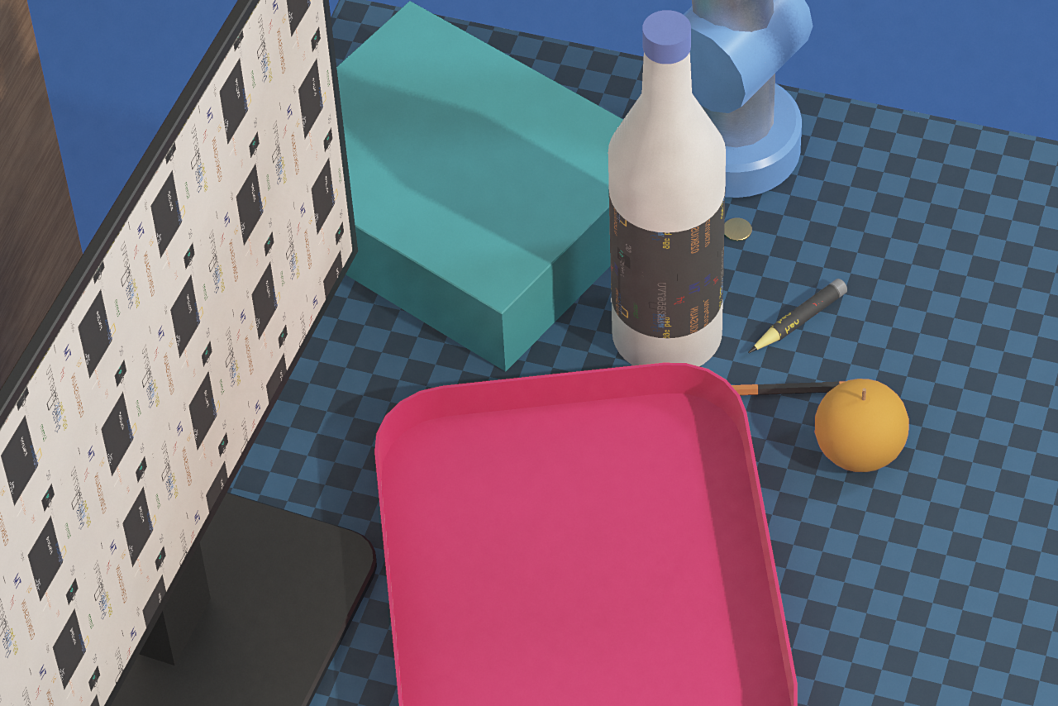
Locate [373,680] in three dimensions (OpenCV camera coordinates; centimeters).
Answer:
(-10.0, 21.0, 208.6)

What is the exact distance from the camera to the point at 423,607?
2.116 meters

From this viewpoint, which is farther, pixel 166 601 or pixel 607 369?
pixel 607 369

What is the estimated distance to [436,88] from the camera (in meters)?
2.316

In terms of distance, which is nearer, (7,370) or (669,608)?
(669,608)

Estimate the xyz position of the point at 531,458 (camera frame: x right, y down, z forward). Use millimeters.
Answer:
(2, 71, 2187)

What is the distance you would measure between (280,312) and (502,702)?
28.4cm

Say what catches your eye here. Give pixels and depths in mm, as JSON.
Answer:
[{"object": "bottle", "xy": [666, 211], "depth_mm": 2097}, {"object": "box", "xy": [472, 184], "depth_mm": 2258}]

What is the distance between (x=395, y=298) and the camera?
7.446 ft

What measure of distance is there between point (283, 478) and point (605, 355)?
23.9cm

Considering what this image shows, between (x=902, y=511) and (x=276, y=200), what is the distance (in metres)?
0.473

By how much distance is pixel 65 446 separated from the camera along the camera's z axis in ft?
5.861

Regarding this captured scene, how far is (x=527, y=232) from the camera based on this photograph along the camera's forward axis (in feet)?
7.316

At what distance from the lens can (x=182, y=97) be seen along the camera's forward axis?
1.826 m

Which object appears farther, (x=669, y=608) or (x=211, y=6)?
(x=211, y=6)

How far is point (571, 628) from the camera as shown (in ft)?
6.896

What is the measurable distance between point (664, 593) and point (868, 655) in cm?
13.8

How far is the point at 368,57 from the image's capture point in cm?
233.7
